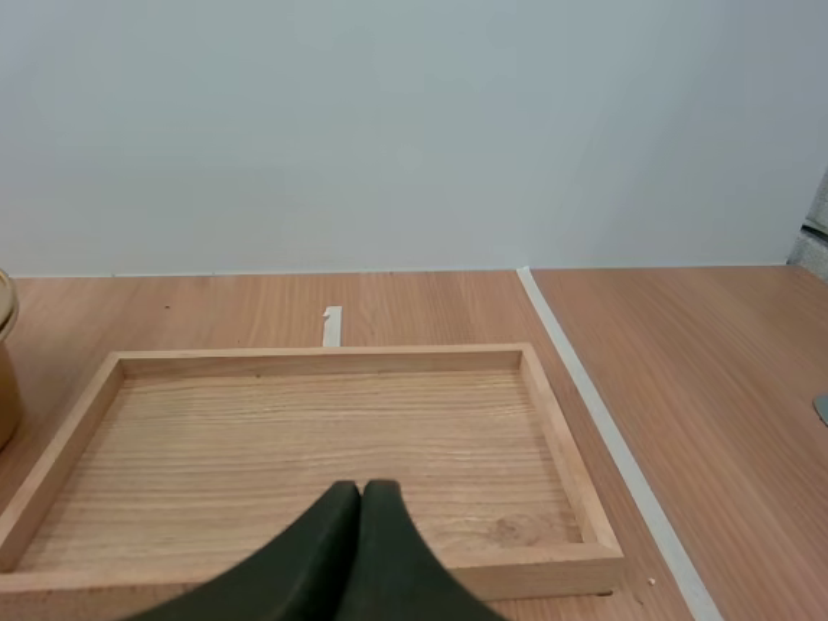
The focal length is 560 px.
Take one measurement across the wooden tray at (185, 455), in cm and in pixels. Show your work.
Physical span ≈ 26.0 cm
Opposite edges: (16, 493), (582, 459)
Span in pixels = sqrt((582 - 16)^2 + (493 - 459)^2) = 567 px
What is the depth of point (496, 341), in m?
0.399
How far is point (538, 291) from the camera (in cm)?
46.3
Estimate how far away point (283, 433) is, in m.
0.303
